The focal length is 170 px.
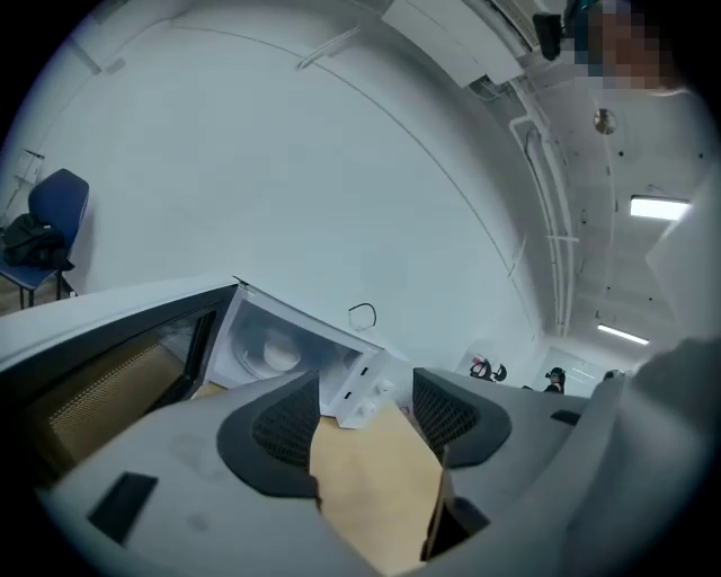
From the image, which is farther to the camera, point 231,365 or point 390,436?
point 390,436

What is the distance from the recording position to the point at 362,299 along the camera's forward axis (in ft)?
3.091

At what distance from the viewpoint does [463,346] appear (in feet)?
4.648

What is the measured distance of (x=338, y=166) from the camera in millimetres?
744

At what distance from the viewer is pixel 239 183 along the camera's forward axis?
0.591m

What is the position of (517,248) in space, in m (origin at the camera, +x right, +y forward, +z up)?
(1.807, 1.554, 0.453)

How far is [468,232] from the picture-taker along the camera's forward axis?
46.01 inches

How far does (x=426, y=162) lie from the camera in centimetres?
93.0

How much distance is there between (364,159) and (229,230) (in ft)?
2.487

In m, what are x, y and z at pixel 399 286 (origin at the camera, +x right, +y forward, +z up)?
(0.224, 1.019, 0.003)

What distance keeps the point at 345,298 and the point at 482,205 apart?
138.2 centimetres

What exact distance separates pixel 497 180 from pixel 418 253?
128.8cm

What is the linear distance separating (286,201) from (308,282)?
0.397 meters

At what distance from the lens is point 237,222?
62.9cm

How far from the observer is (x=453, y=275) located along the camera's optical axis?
3.865 ft

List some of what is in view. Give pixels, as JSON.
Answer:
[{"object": "white bowl", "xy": [278, 357]}]

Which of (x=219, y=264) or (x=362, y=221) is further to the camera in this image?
(x=362, y=221)

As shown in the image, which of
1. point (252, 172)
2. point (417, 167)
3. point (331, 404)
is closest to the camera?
point (331, 404)
